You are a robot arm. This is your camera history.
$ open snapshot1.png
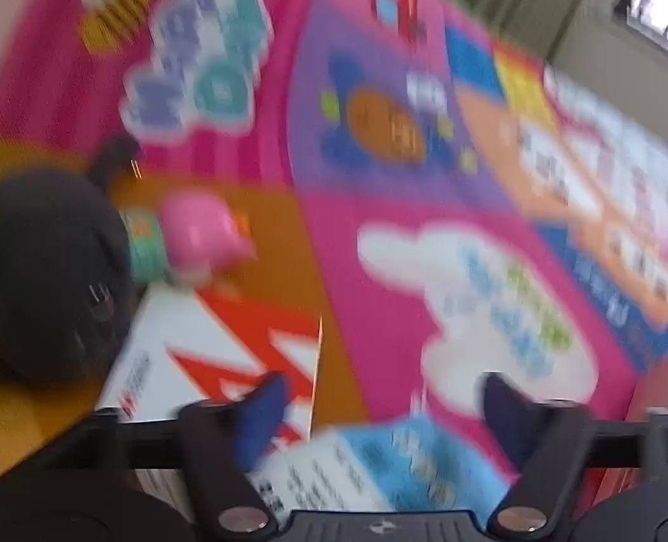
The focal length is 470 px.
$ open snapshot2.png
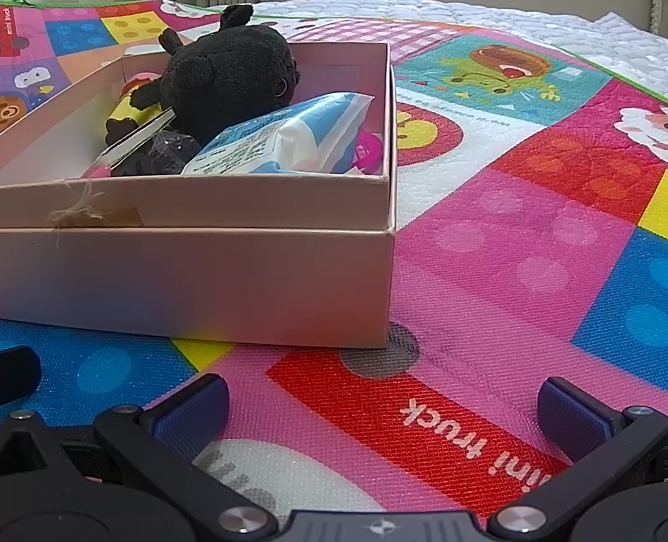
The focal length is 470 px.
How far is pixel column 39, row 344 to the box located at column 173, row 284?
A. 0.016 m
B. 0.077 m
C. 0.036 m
B
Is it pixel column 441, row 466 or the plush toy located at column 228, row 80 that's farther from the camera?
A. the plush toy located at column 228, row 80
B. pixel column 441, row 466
A
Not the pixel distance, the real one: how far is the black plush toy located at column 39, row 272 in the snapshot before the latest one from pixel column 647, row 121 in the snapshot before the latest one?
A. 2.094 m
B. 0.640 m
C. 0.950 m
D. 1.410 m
A
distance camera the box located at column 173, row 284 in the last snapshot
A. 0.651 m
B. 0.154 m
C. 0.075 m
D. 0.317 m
B
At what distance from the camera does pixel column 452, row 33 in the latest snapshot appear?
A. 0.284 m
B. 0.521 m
B
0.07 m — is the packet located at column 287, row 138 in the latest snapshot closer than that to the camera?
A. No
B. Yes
A
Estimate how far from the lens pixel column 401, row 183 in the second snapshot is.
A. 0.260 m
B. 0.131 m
A
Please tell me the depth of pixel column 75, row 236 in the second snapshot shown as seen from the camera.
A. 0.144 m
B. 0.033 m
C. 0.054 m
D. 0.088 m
A
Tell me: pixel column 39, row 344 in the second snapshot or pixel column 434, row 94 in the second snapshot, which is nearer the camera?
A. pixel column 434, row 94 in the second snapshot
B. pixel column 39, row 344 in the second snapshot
B
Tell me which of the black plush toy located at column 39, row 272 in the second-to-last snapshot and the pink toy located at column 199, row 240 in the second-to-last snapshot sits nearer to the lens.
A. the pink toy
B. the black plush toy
B
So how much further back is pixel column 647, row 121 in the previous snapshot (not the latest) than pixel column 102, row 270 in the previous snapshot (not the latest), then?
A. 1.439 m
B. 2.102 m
A
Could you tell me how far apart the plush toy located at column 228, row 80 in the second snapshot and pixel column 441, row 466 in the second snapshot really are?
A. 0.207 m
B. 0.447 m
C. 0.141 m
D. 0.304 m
A
